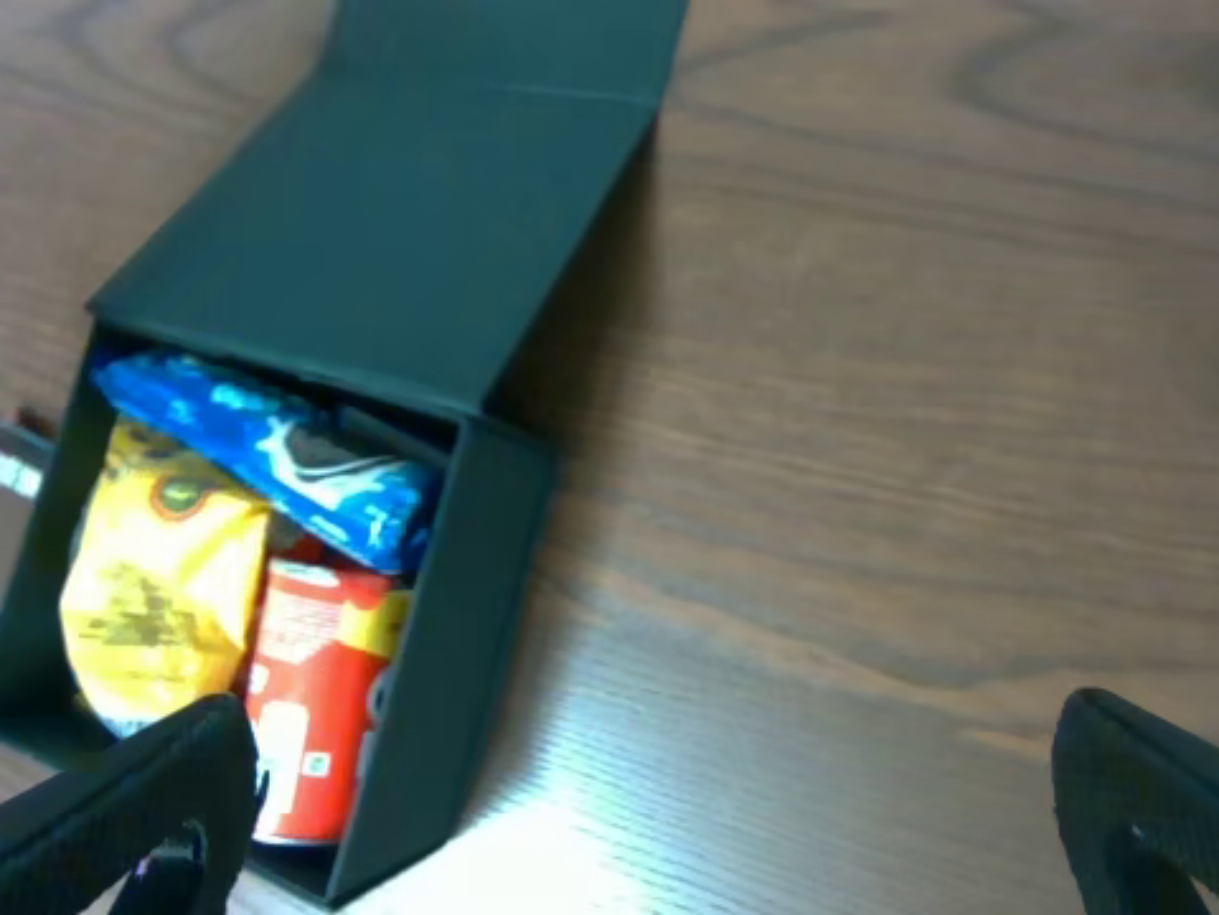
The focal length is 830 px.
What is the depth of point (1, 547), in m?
0.459
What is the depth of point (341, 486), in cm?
30.2
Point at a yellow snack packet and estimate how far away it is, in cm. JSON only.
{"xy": [161, 585], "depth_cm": 33.7}
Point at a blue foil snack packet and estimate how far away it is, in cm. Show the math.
Position in the image: (349, 491)
Endpoints: (248, 484), (295, 396)
Span in pixels = sqrt((295 - 248)**2 + (484 - 396)**2) = 100 px
Real span ~ 3.9 cm
Distance from the camera = focal length * real span / span in pixels = 830 * 3.9 / 100 = 32.4 cm
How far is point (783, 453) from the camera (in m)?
0.340
